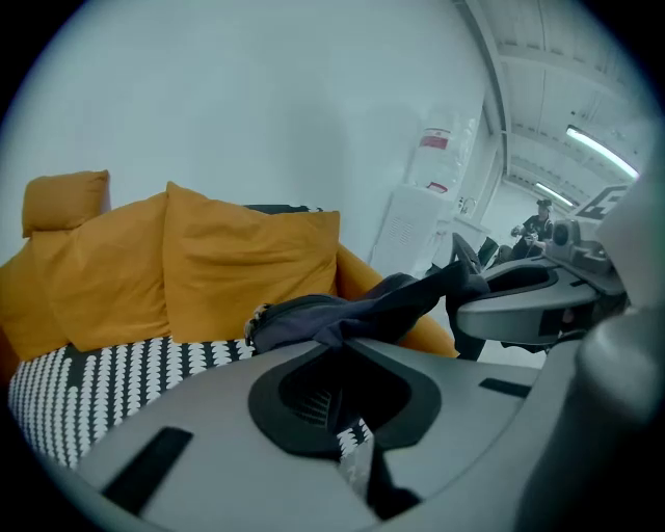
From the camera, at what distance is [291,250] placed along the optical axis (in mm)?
404

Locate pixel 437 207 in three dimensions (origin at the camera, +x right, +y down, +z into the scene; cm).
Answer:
(47.2, -25.3, 61.7)

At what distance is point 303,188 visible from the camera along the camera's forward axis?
0.566 m

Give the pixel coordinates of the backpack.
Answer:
(348, 311)

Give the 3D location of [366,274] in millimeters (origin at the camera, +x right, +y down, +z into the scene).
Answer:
(103, 39, 498)

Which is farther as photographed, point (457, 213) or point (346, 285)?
point (457, 213)

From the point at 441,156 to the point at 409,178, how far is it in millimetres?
217

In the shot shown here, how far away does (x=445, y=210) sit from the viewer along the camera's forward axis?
2.090 feet

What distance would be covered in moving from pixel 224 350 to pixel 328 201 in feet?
2.116

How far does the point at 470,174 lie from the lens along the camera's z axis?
156.9 cm

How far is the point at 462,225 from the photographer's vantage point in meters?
1.244

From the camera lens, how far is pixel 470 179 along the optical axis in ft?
5.099

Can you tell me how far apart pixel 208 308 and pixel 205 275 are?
0.256 feet

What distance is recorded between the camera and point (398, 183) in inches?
31.71

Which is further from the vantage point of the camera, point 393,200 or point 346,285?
point 393,200

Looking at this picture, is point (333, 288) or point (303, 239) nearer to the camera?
point (303, 239)

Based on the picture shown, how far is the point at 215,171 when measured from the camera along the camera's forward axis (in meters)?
0.371

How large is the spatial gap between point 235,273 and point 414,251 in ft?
2.536
